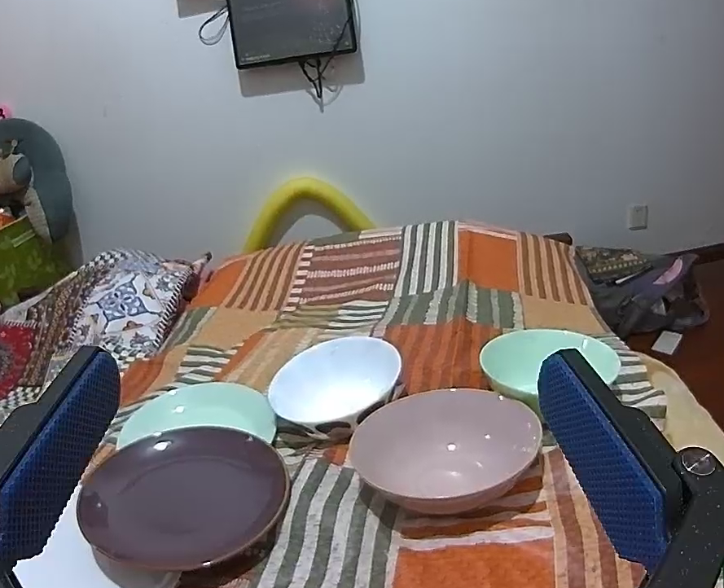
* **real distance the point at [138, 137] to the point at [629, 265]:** 1.7 meters
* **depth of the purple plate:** 0.4 meters
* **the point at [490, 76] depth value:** 1.5 meters
